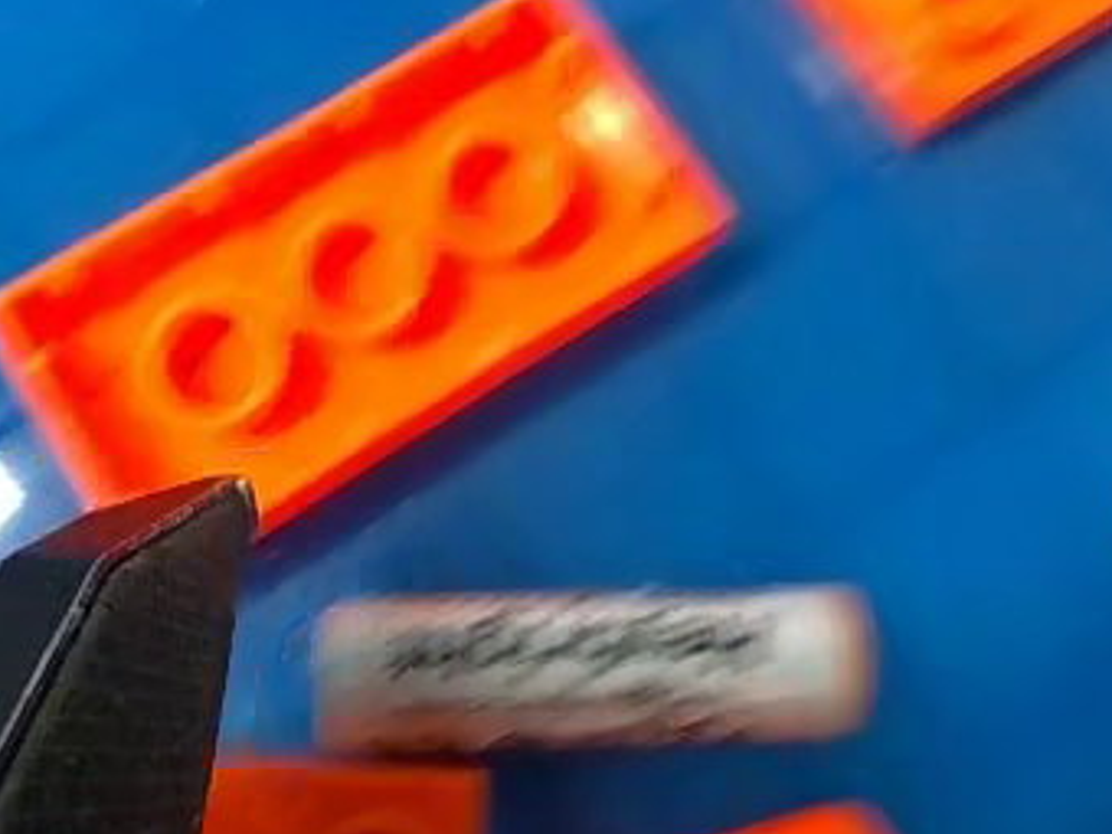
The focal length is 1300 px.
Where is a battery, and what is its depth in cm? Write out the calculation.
Location: (456, 672)
Endpoints: (591, 594), (596, 744)
Size in pixels = √((596 - 591)² + (744 - 594)²) = 150 px
Real size ≈ 1.3 cm
Distance from the camera = focal length × real size / size in pixels = 1300 × 1.3 / 150 = 11.3 cm
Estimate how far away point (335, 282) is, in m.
0.124
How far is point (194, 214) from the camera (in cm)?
12.3
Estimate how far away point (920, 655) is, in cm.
12.1
